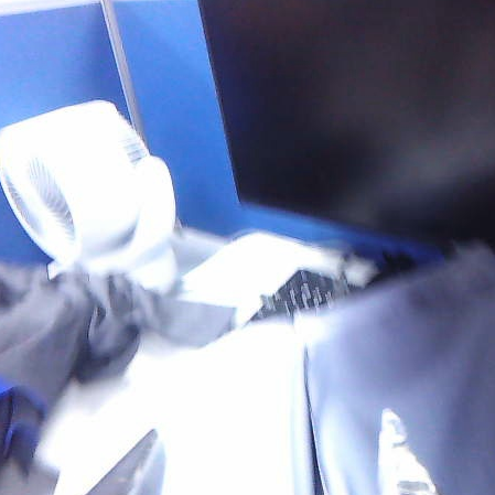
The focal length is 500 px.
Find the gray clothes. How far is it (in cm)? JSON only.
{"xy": [27, 336], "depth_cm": 49.6}
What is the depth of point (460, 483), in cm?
29.5
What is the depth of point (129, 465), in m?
0.081
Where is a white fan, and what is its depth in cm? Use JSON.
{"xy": [86, 194], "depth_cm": 66.8}
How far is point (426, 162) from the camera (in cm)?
48.3
